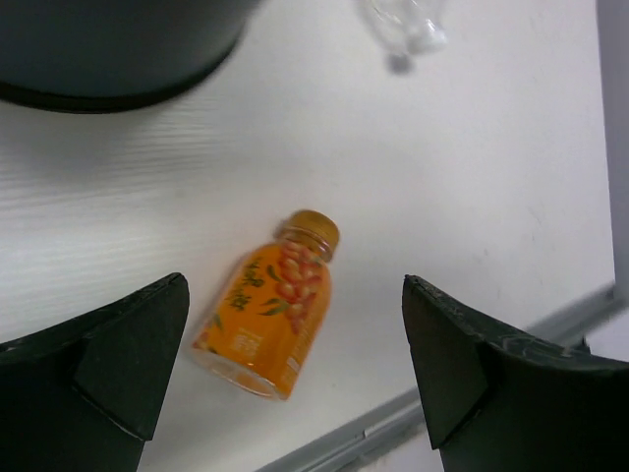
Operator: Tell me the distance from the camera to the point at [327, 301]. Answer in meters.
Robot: 0.238 metres.
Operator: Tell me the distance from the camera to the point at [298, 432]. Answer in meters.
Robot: 0.291 metres.
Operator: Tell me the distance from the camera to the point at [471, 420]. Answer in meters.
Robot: 0.086 metres.
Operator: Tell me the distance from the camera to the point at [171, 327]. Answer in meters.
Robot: 0.131 metres.
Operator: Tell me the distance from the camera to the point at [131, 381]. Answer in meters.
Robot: 0.103 metres.
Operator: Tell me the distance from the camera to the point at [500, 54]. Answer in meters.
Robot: 0.430 metres.
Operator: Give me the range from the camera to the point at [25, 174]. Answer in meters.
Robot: 0.200 metres.
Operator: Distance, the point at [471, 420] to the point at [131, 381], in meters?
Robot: 0.086 metres.
